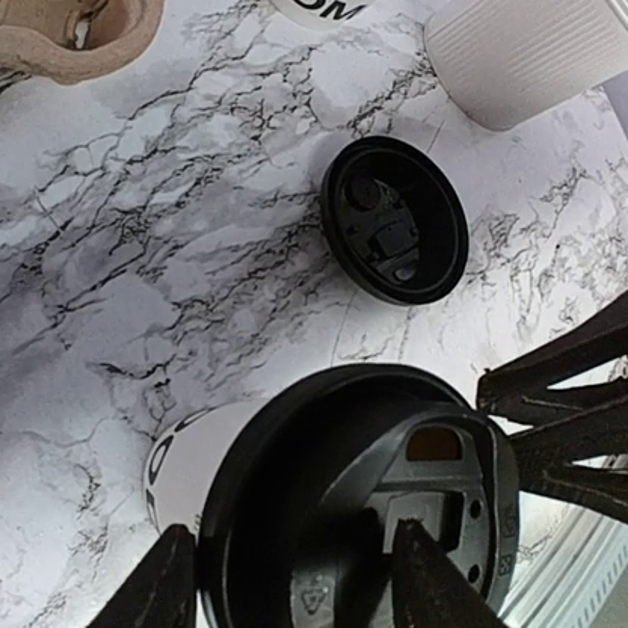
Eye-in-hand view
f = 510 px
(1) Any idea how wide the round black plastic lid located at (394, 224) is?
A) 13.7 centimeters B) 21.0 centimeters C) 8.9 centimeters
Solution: C
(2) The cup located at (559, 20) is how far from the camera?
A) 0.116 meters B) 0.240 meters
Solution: B
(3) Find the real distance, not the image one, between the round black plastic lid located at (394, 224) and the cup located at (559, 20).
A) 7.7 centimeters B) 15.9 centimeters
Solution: B
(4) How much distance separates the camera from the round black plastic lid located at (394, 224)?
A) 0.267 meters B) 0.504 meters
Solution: A
